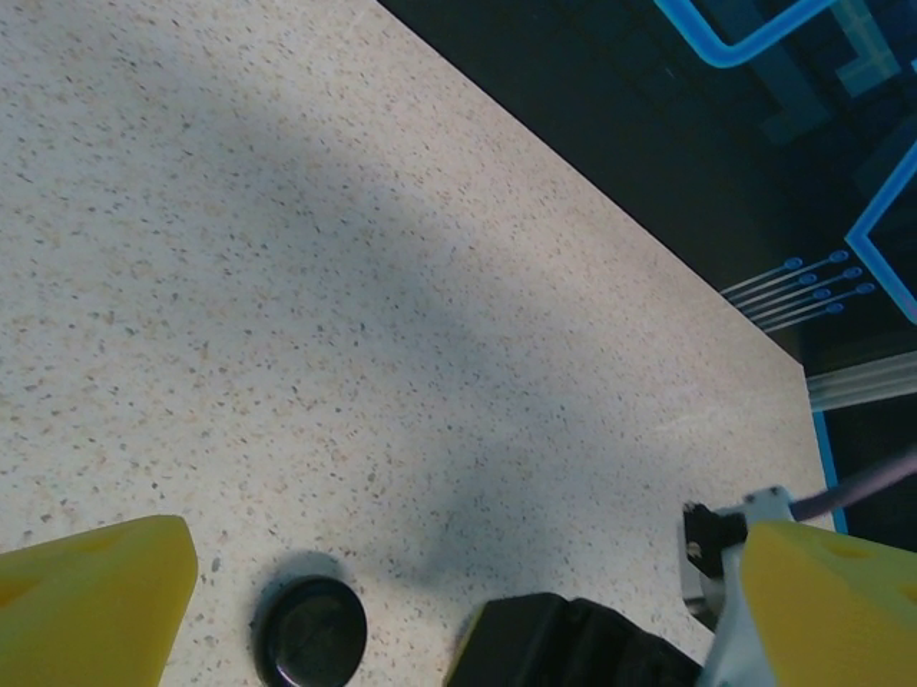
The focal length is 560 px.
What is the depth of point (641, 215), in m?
0.583
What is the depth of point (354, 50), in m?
0.389
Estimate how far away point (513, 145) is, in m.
0.482
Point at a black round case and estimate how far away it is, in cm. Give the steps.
Pixel: (311, 634)
Opposite edges: (260, 631), (366, 631)
Apparent size = 366 − 260 = 106 px
Actual size ≈ 4.6 cm
Depth = focal length × actual size / apparent size = 560 × 4.6 / 106 = 24.3 cm
